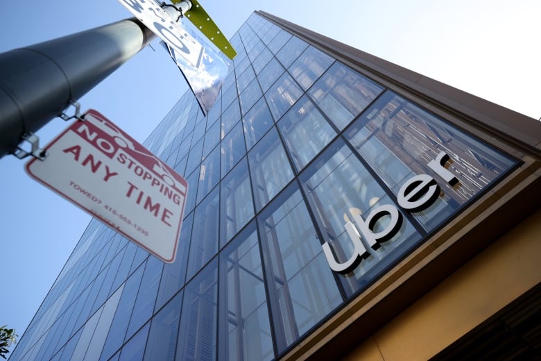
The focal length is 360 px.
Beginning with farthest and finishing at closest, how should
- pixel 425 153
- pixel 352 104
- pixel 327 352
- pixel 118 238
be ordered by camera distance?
1. pixel 118 238
2. pixel 352 104
3. pixel 425 153
4. pixel 327 352

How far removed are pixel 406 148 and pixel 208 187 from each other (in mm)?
7938

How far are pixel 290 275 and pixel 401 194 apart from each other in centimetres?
240

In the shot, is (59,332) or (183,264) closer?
(183,264)

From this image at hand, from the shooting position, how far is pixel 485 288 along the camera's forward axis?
3.61 metres

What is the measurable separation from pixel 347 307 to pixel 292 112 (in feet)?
23.0

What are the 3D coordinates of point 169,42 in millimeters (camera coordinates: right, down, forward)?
(-1472, -2018, 5199)

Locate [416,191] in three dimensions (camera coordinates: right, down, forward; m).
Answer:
(2.01, 0.16, 4.92)

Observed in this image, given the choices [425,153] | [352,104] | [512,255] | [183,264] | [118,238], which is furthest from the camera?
[118,238]

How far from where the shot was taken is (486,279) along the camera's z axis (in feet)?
12.0

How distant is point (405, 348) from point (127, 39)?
4631 mm

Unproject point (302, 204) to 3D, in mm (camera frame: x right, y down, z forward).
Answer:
(640, 475, 7074)

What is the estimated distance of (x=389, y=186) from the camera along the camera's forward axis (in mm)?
5480

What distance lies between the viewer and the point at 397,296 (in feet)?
13.2

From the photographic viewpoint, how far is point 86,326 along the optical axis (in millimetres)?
13773

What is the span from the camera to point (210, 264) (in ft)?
28.9

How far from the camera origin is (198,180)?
13711 millimetres

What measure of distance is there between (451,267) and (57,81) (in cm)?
423

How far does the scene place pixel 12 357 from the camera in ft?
72.4

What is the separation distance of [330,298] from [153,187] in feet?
9.46

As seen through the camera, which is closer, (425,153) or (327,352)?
(327,352)

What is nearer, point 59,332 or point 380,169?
point 380,169

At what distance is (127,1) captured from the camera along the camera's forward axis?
4449 millimetres
